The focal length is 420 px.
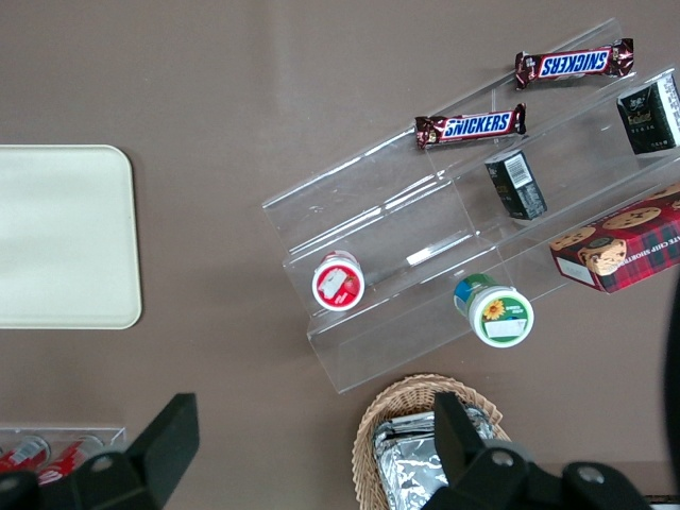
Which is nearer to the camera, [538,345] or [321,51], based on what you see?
[321,51]

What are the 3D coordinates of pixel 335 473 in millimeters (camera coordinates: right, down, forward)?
(-17, 335, 639)

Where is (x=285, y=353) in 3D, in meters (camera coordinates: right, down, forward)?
(-0.089, 0.147, 0.610)

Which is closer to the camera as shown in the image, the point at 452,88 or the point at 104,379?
the point at 452,88

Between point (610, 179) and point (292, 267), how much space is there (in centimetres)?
43.3

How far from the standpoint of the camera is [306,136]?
0.558 m

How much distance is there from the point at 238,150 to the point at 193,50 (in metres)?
0.134

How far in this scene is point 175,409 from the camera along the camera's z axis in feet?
0.411

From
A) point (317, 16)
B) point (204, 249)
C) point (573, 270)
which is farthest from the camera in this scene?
point (204, 249)

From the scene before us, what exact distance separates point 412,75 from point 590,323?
0.417 m

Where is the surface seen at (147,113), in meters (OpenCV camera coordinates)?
(-0.263, -0.183, 0.558)

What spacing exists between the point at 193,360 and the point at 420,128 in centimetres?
45.2

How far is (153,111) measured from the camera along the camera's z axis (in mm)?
558

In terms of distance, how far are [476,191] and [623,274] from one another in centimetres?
23.6

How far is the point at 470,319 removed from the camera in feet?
1.184

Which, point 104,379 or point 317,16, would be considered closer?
point 317,16

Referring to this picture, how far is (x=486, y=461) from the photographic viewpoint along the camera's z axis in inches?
3.90

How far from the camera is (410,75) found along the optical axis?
54.4 cm

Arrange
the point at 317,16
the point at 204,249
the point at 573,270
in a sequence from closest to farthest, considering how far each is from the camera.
the point at 573,270, the point at 317,16, the point at 204,249

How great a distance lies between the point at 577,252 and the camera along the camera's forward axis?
0.384 metres

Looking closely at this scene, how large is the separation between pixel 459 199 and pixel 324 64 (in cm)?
24.9

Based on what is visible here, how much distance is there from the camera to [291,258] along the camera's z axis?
572mm

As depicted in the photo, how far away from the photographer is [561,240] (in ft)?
1.458
